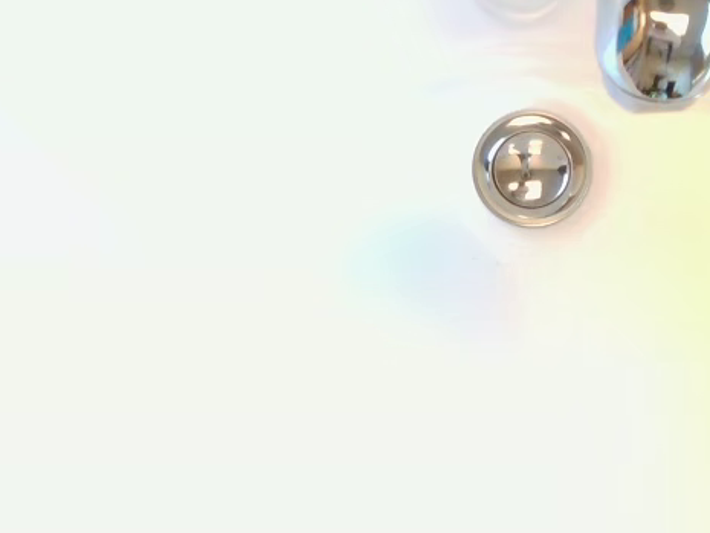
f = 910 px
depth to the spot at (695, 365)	0.427 m
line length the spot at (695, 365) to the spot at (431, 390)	0.124 m
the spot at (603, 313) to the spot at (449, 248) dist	0.079 m
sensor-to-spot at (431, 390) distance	0.431 m
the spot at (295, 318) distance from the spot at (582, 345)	0.136 m
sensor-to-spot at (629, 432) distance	0.426 m
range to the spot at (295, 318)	0.436 m
